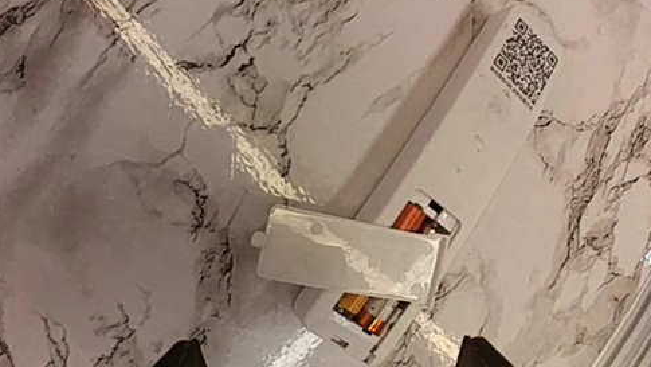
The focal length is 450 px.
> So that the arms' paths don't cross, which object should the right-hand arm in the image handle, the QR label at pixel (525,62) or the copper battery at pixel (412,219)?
The QR label
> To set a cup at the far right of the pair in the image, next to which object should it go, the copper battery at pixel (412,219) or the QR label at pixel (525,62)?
The QR label
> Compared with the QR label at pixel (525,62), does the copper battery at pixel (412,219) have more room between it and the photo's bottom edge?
No
